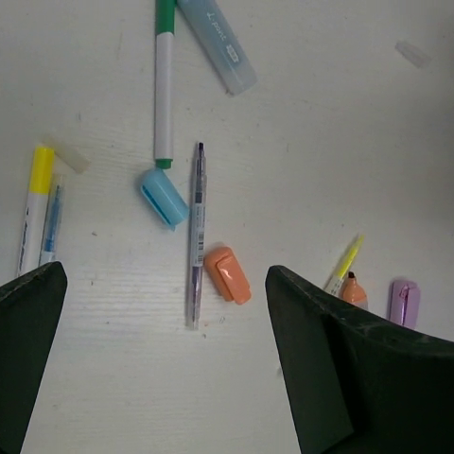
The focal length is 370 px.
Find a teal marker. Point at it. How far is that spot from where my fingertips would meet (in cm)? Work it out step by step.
Where the fingertips would meet: pixel (163, 272), depth ≈ 14.9 cm
Teal marker: pixel (217, 43), depth ≈ 26.3 cm
Ahead = object depth - fingertip depth = 26.3 - 14.9 = 11.4 cm
Right of the fingertips ≈ 3.4 cm
Down from the fingertips ≈ -15.0 cm
Straight-line distance = √(ahead² + right² + down²) = √(11.4² + 3.4² + (-15.0)²) = 19.1 cm
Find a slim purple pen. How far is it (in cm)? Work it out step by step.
Position in the image: (198, 237)
Edge pixels: (191, 328), (201, 143)
Apparent span = √((201 - 191)² + (328 - 143)²) = 185 px
Actual span ≈ 14.5 cm
Distance from the camera = focal length × actual span / apparent span = 370 × 14.5 / 185 = 29.0 cm
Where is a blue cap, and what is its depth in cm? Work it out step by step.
Position in the image: (164, 198)
Edge pixels: (146, 173), (180, 222)
Apparent span = √((180 - 146)² + (222 - 173)²) = 60 px
Actual span ≈ 4.2 cm
Distance from the camera = focal length × actual span / apparent span = 370 × 4.2 / 60 = 25.9 cm
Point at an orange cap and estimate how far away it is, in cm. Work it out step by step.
Position in the image: (228, 274)
Edge pixels: (213, 247), (241, 303)
Apparent span = √((241 - 213)² + (303 - 247)²) = 63 px
Actual span ≈ 4.9 cm
Distance from the camera = focal length × actual span / apparent span = 370 × 4.9 / 63 = 28.8 cm
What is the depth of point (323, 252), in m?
0.33
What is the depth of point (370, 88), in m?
0.32
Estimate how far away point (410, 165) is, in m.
0.35
